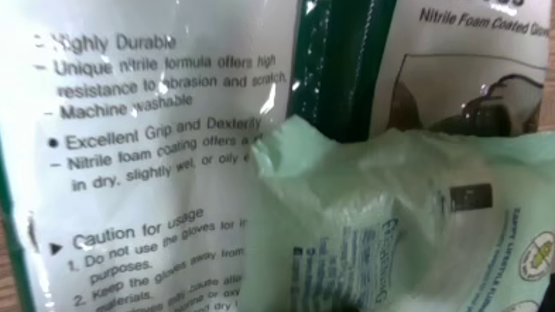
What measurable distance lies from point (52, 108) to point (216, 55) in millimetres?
29

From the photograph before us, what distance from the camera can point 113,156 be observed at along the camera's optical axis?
0.084 m

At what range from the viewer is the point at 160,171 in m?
0.089

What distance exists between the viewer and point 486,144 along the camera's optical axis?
10.4 centimetres

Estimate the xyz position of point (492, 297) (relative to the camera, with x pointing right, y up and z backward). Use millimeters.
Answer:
(51, -34, -104)

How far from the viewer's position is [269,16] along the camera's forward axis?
8.9 cm

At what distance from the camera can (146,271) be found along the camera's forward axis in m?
0.093

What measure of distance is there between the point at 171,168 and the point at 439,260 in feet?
0.196

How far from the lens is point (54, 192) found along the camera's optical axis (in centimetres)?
8.2

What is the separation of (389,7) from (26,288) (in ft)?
0.297

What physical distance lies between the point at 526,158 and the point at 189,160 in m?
0.078

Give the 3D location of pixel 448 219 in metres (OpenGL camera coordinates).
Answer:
(0.037, -0.014, -0.095)

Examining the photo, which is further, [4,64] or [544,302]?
[544,302]

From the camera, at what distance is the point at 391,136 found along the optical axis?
10.0cm

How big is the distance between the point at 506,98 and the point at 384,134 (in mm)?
37

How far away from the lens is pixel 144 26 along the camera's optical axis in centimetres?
8.0

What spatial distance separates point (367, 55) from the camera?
0.325ft

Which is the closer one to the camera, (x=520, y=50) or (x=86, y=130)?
(x=86, y=130)

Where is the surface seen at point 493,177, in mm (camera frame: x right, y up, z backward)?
(48, -5, -98)

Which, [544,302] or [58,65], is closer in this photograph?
[58,65]

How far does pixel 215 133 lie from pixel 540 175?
0.247ft
